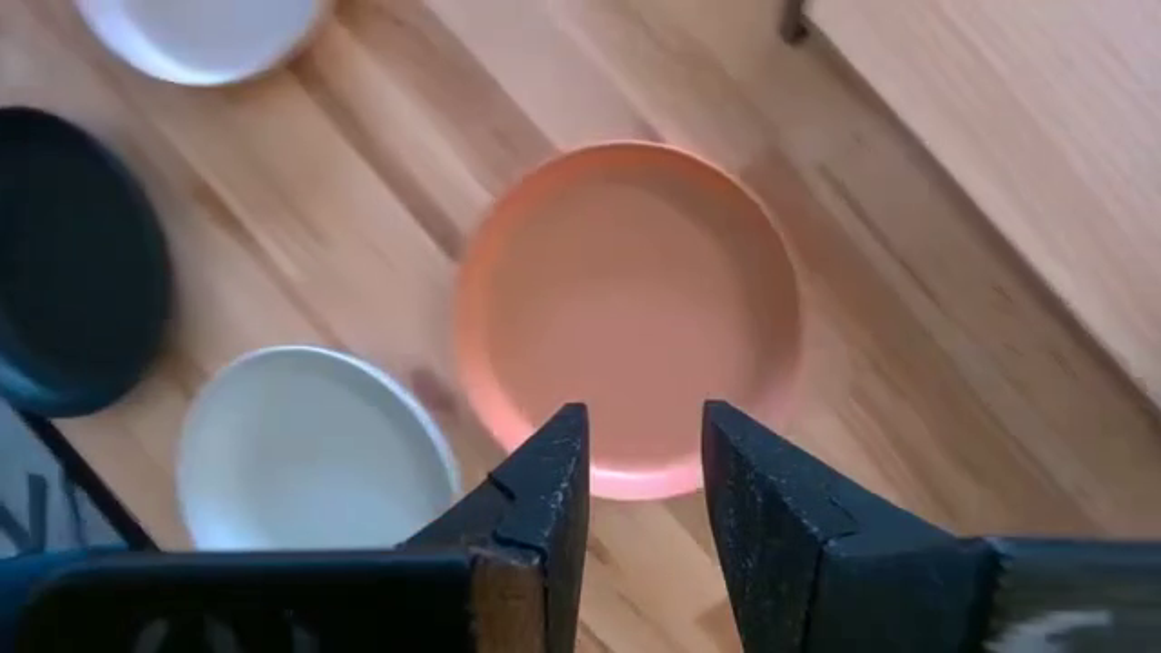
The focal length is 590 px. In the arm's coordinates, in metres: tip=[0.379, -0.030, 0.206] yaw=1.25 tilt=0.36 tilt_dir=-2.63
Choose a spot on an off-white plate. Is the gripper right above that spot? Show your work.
Off-white plate: pixel (316, 463)
Going straight down, the gripper lands at: (718, 314)
Gap right in the picture ≈ -0.251 m
Gap up in the picture ≈ -0.103 m
Picture right, in the arm's axes = (cos(yaw), sin(yaw)) = (cos(1.25), sin(1.25)) = (0.315, 0.949)
Picture up, in the arm's axes = (-sin(yaw), cos(yaw)) = (-0.949, 0.315)
Move = gap right · picture right + gap up · picture up = -0.251 · (0.315, 0.949) + (-0.103) · (-0.949, 0.315) = (0.019, -0.271) m
New position = tip + move = (0.379, -0.030) + (0.019, -0.271) = (0.398, -0.301) m
Distance to move = √(0.019² + (-0.271)²) = 0.272 m
Lined up (within 0.02 m)? 0.272 ≥ 0.02, so no
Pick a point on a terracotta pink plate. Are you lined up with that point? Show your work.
Terracotta pink plate: pixel (626, 291)
Going straight down, the gripper lands at: (718, 314)
Gap right in the picture ≈ -0.049 m
Gap up in the picture ≈ 0.011 m
Picture right, in the arm's axes = (cos(yaw), sin(yaw)) = (cos(1.25), sin(1.25)) = (0.315, 0.949)
Picture up, in the arm's axes = (-sin(yaw), cos(yaw)) = (-0.949, 0.315)
Move = gap right · picture right + gap up · picture up = -0.049 · (0.315, 0.949) + 0.011 · (-0.949, 0.315) = (-0.026, -0.043) m
New position = tip + move = (0.379, -0.030) + (-0.026, -0.043) = (0.353, -0.073) m
Distance to move = √((-0.026)² + (-0.043)²) = 0.050 m
Lined up (within 0.02 m)? 0.050 ≥ 0.02, so no
